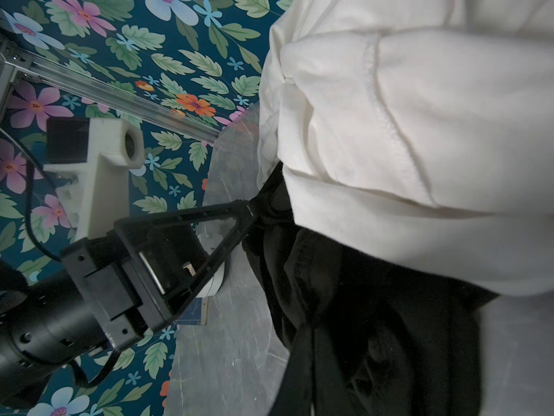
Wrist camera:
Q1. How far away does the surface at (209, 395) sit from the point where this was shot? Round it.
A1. Approximately 0.39 m.

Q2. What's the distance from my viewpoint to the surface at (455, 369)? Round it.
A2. Approximately 0.11 m.

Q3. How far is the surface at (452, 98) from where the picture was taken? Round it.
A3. Approximately 0.06 m.

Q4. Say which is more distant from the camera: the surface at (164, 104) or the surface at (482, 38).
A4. The surface at (164, 104).

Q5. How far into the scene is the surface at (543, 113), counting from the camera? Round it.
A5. Approximately 0.05 m.

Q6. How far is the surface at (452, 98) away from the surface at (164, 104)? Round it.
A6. Approximately 0.67 m.

